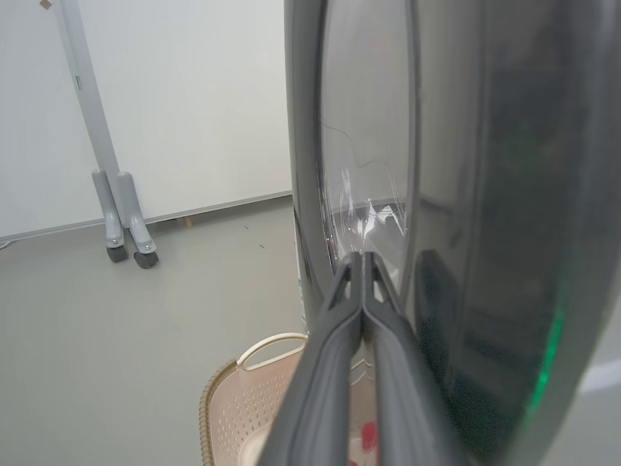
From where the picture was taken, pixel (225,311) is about 83 cm away.
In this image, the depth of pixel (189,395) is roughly 60 cm.
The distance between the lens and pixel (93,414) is 58 cm.
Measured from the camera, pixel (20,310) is 90 cm away.
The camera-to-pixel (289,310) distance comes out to 81 cm.
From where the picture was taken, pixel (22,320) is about 85 cm away.
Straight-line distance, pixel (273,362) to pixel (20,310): 82 cm.
